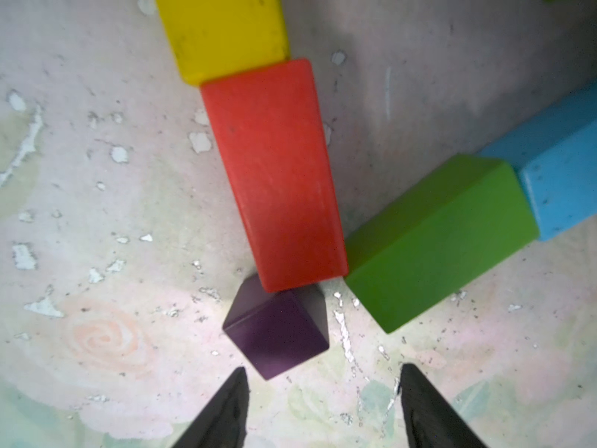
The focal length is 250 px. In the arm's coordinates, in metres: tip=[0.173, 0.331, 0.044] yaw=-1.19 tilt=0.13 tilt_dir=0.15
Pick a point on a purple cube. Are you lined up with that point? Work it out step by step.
Purple cube: pixel (280, 330)
Spot straight below the gripper: (317, 316)
Offset right in the image ≈ -0.014 m
Offset up in the image ≈ 0.016 m, ignoring height (the point only appears below the landing spot because of the viewpoint)
Image right, in the arm's axes = (cos(yaw), sin(yaw)) = (cos(-1.19), sin(-1.19)) = (0.372, -0.928)
Image up, in the arm's axes = (-sin(yaw), cos(yaw)) = (0.928, 0.372)
Move = offset right × image right + offset up × image up = -0.014 × (0.372, -0.928) + 0.016 × (0.928, 0.372) = (0.010, 0.019) m
New position = tip + move = (0.173, 0.331) + (0.010, 0.019) = (0.183, 0.350) m
Distance to move = √(0.010² + 0.019²) = 0.021 m
Lined up (within 0.02 m)? 0.021 ≥ 0.02, so no
